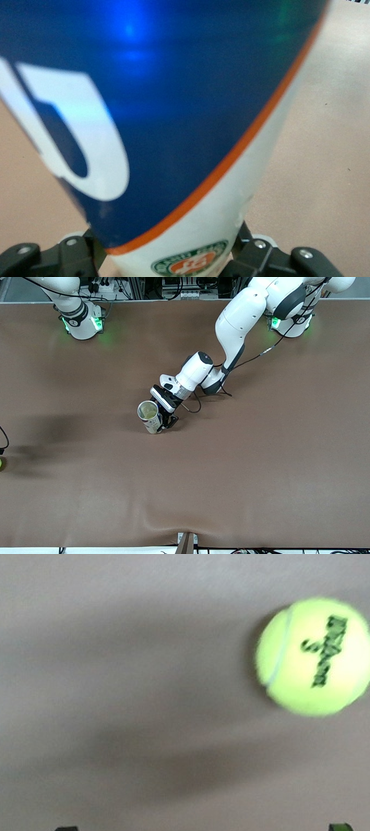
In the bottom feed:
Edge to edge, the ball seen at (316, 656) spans 7.0 centimetres.
